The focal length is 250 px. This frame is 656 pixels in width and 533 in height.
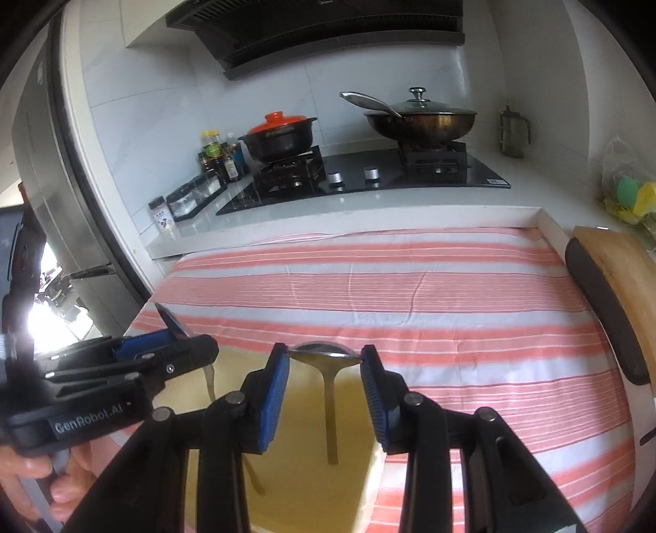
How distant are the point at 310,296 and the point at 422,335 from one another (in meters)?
0.176

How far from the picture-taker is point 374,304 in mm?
338

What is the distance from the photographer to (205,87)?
0.744 metres

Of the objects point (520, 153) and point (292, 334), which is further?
point (520, 153)

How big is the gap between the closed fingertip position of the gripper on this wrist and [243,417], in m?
0.065

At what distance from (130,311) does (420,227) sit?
3.507 feet

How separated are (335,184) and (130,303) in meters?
0.855

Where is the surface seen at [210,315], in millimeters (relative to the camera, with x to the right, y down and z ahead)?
(-190, 53, 393)

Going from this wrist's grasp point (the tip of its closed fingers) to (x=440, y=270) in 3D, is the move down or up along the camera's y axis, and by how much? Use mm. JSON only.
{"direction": "up", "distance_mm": 56}

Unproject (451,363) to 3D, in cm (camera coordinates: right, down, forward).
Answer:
(13.9, 8.8, 24.0)

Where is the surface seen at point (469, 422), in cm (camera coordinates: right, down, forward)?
(4.9, 4.7, 6.5)

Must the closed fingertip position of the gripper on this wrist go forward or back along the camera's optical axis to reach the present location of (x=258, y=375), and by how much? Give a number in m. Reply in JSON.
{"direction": "back", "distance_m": 0.038}

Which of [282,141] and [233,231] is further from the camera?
[282,141]

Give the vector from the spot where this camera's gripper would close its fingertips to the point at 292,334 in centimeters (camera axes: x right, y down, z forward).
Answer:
(-4.2, 3.2, 19.9)

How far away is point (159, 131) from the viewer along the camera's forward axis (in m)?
0.610

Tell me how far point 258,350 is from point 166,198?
2.002 feet

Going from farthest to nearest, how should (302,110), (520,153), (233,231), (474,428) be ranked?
(302,110) → (520,153) → (233,231) → (474,428)

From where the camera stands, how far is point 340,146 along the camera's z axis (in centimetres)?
86.0

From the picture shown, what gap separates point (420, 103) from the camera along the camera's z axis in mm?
492

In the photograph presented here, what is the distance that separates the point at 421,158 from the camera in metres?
0.550

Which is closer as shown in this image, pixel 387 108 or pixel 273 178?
pixel 387 108

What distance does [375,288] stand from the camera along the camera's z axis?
1.184 ft

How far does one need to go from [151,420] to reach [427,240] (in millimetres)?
449

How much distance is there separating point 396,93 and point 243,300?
2.836ft

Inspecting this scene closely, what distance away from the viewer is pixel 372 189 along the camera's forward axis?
51.2 centimetres

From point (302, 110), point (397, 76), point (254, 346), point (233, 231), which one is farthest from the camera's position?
point (302, 110)

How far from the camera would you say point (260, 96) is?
0.774 m
